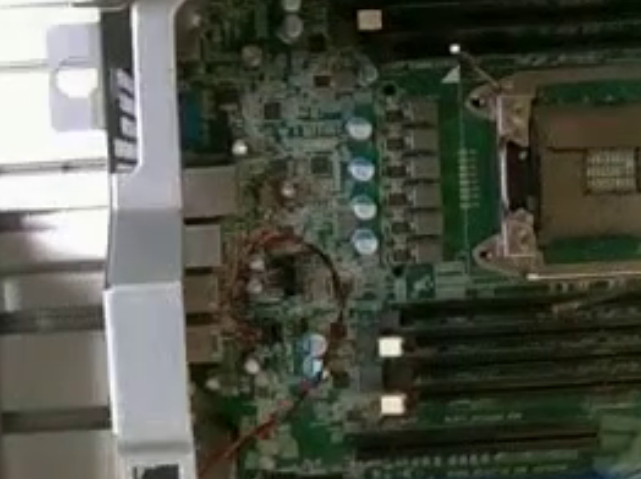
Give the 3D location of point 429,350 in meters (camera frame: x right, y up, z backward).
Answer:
(0.039, -0.041, -0.359)

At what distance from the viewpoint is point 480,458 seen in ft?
1.201

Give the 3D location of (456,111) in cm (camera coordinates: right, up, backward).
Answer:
(4.9, 4.7, -35.9)

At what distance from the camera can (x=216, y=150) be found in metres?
0.352

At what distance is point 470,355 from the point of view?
1.183 feet

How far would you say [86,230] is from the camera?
0.368 meters

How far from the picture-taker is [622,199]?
1.182 feet

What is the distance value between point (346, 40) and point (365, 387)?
0.419 ft

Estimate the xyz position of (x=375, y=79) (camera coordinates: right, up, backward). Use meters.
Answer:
(0.019, 0.058, -0.353)

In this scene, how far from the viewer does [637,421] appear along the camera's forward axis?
37.1 centimetres

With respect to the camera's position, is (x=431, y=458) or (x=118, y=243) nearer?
(x=118, y=243)

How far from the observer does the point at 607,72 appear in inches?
14.26

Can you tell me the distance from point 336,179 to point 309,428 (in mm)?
93

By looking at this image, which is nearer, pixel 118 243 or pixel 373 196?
pixel 118 243

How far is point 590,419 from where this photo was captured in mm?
370

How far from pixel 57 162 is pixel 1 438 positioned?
11.1 centimetres

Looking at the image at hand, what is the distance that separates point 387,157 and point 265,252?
5.7 cm

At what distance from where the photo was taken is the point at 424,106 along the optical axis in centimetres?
35.3

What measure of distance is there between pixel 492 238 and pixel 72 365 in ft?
0.549

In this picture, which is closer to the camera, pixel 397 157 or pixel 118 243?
pixel 118 243

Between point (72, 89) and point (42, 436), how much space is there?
198 millimetres
